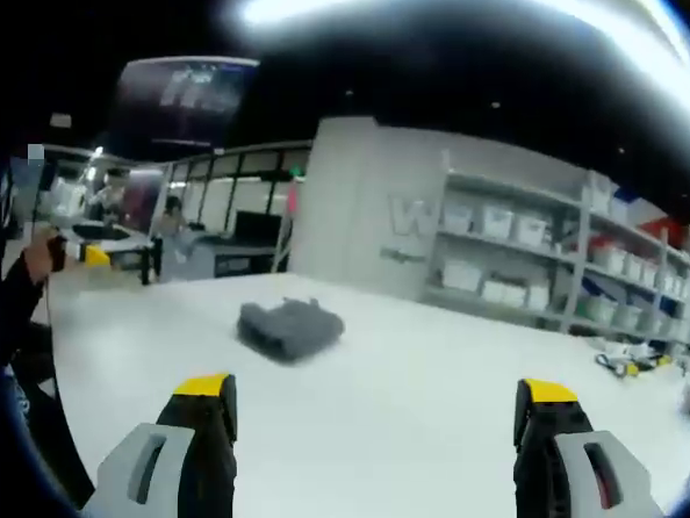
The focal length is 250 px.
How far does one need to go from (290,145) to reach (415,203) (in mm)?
2462

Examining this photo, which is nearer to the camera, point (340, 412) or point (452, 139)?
point (340, 412)

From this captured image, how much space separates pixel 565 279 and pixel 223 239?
4.077 metres

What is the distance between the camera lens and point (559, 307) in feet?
6.859

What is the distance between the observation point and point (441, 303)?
2605 millimetres

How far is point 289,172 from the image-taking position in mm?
3917

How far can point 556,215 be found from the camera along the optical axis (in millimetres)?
2113

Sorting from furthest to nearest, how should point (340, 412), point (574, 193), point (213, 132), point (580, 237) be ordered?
point (574, 193) > point (580, 237) > point (213, 132) > point (340, 412)

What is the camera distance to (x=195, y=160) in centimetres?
463.6

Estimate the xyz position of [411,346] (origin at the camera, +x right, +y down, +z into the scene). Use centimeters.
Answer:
(16.3, 21.8, 56.8)

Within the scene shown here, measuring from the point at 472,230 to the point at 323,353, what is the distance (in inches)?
87.65

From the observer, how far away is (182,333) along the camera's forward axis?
399 mm

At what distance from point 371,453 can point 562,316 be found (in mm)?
2497

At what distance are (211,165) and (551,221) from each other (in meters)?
5.994

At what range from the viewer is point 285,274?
1.261 metres

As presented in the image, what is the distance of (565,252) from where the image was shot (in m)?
2.068

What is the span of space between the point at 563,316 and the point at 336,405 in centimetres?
248.2

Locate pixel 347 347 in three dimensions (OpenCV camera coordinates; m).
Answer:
(0.004, 0.195, 0.517)

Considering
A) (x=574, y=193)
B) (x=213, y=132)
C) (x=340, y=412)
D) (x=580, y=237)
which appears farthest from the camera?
(x=574, y=193)

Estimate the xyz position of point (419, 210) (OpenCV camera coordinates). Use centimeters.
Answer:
(87.5, -57.5, 277.3)

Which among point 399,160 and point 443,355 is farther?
point 399,160

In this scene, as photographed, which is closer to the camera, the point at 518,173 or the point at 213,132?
the point at 213,132

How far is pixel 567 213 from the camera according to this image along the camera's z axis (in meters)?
1.863
